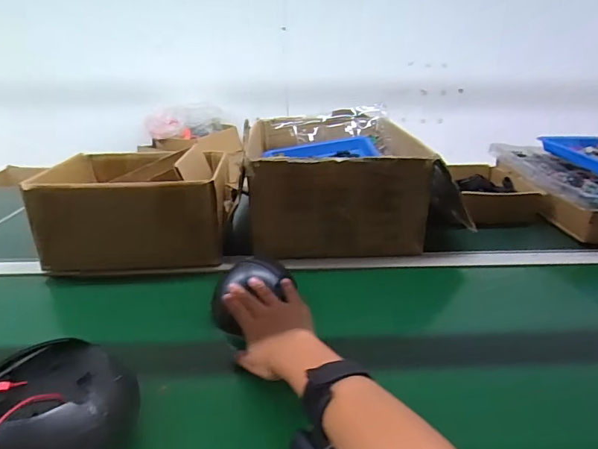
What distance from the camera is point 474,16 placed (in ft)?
6.16

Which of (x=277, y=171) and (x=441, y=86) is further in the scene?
(x=441, y=86)

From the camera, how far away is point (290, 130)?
102.5 cm

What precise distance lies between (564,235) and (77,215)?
0.86 m

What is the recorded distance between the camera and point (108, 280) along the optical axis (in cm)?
72.2

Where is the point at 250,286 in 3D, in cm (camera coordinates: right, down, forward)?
(-6.0, 7.8, 53.8)

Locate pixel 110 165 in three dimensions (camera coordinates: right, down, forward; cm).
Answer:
(-36.3, -11.3, 83.8)

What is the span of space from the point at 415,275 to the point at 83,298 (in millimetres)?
573

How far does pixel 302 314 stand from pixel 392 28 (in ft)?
6.74

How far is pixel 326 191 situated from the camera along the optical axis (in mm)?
674

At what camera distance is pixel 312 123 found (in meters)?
1.03

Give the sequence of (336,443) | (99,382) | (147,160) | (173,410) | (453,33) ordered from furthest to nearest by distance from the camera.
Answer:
(453,33), (147,160), (173,410), (99,382), (336,443)

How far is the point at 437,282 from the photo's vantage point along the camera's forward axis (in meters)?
0.75

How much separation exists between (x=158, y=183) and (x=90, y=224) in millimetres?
128

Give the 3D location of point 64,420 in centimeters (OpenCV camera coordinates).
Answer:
(-18.2, 15.2, 33.9)

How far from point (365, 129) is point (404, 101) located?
132.0cm

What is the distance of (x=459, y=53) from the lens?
1965mm

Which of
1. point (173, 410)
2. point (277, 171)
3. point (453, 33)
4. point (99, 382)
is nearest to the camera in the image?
point (99, 382)

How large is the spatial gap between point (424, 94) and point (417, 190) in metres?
1.61

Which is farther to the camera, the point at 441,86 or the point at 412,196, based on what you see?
the point at 441,86

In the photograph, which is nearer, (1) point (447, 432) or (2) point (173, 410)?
(2) point (173, 410)

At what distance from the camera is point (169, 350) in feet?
2.04

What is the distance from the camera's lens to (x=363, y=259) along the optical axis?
0.76 meters
